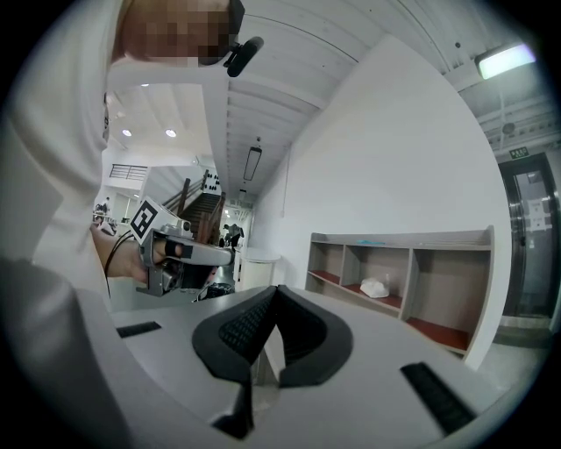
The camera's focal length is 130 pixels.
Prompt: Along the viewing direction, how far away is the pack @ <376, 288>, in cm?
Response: 42.1cm

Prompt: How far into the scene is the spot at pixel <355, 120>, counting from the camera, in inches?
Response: 30.2in

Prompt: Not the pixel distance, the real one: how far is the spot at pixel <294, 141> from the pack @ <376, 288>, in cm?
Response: 229.2cm

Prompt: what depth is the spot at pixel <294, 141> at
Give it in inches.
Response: 80.0in

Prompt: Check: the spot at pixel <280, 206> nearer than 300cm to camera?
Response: yes

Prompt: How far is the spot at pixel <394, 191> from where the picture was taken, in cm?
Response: 50.4cm

